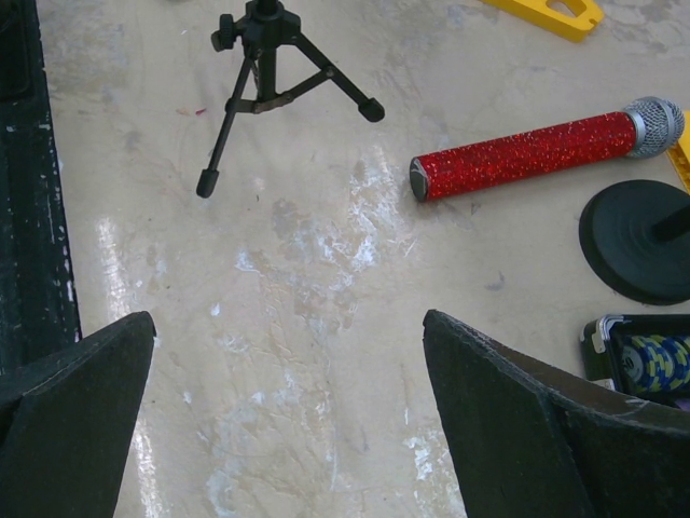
**am I lined up on the tripod stand at pixel (267, 27) to within 2 in
Return a boolean.**
true

**I'm aiming for the round-base stand at pixel (661, 272): left or right from here?**
Confirmed: right.

**What's the spacing between the jaw tips and the glittery red microphone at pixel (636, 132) (inches)?**
The fingertips are 15.7 in from the glittery red microphone.

**How far back from the lens is the tripod stand at pixel (267, 27) (inches)?**
About 12.0 in.

**Along the approach direction, how far must the gripper still advance to reach the round-base stand at pixel (661, 272) (inches)?**
6.5 in in the pointing direction.

